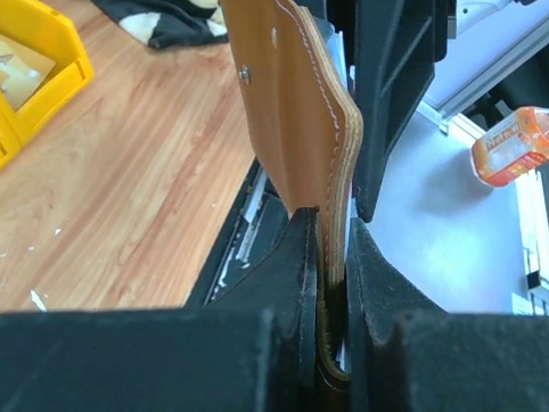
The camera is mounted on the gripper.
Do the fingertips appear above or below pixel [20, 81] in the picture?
The fingertips appear below pixel [20, 81] in the picture.

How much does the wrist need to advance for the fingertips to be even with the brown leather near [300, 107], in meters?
0.014 m from the fingertips.

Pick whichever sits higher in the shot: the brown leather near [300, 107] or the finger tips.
The brown leather near [300, 107] is higher in the shot.

